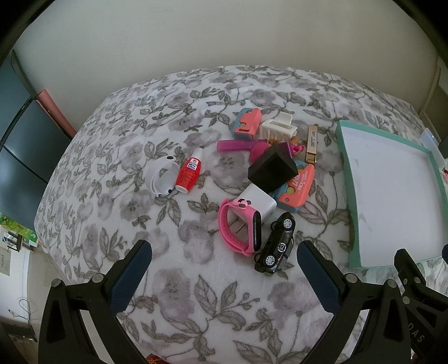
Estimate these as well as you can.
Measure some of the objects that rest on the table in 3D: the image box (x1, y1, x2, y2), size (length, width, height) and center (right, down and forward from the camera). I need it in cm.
pink smartwatch: [218, 198, 261, 256]; [5.9, 4.9, 4.6]; [1.7, 5.2, 18.9] cm
red glue bottle: [175, 148, 203, 193]; [7.7, 2.4, 2.0]; [-4.9, -1.8, 26.0] cm

